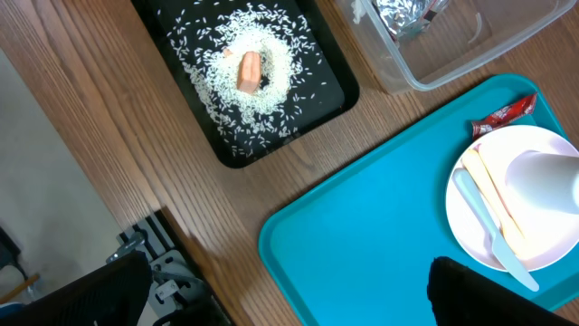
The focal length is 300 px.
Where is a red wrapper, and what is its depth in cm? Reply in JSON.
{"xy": [517, 110], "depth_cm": 36.9}
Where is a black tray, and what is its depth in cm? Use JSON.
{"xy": [335, 100], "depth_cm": 37.9}
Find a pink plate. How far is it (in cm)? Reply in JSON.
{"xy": [549, 226], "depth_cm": 37.9}
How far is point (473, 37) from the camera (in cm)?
37.6
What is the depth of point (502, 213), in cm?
37.5
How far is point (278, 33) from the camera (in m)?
0.371
